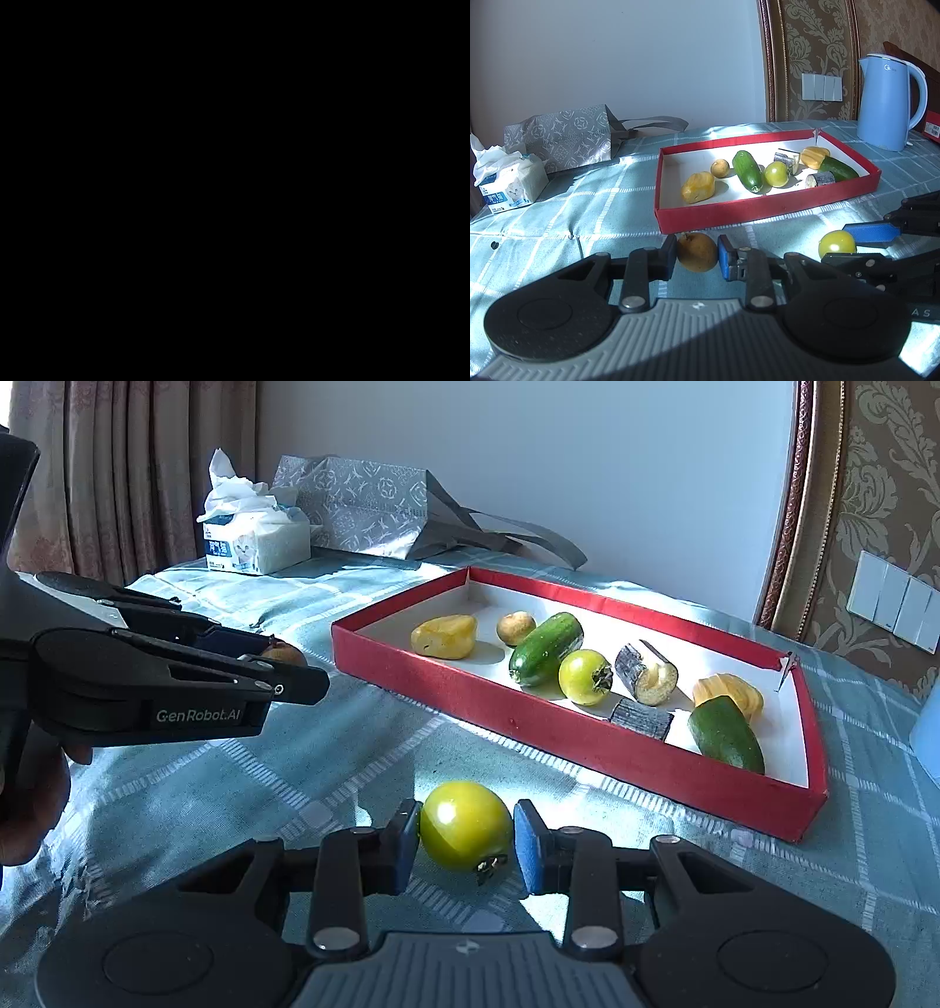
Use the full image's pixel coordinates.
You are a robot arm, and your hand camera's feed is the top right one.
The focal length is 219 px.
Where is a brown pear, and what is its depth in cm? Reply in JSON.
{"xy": [698, 252], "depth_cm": 13.1}
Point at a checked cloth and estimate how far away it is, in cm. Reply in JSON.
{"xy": [558, 217], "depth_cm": 27.5}
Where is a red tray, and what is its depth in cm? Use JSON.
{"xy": [767, 211], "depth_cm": 23.0}
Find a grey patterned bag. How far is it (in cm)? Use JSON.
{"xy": [564, 137], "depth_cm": 39.6}
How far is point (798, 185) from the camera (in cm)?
28.6
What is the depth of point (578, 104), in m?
0.638
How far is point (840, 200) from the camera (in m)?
0.240
